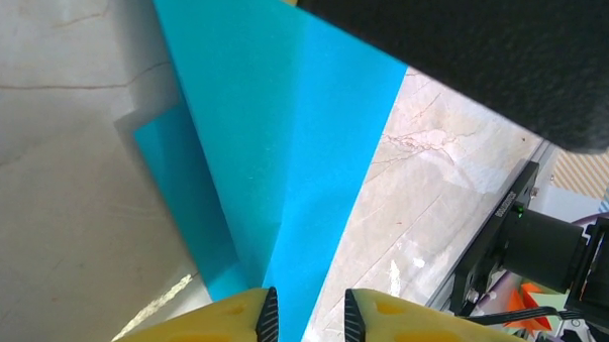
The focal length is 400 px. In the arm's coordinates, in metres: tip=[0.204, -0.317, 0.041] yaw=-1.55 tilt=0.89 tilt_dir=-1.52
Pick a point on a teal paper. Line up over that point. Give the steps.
Teal paper: at (289, 99)
Where the gripper would land: (246, 269)
Error right in the image ≈ 0.018 m
Error up in the image ≈ 0.043 m
Image right, in the arm's axes = (cos(yaw), sin(yaw)) = (cos(-1.55), sin(-1.55)) = (0.021, -1.000)
Image up, in the arm's axes = (-sin(yaw), cos(yaw)) = (1.000, 0.021)
Move = error right · image right + error up · image up = 0.018 · (0.021, -1.000) + 0.043 · (1.000, 0.021) = (0.043, -0.017) m
New position = tip + move = (0.204, -0.317) + (0.043, -0.017) = (0.247, -0.334) m
Length of the move = √(0.043² + (-0.017)²) = 0.046 m
Lined up to begin with (within 0.02 m)? 0.046 ≥ 0.02, so no
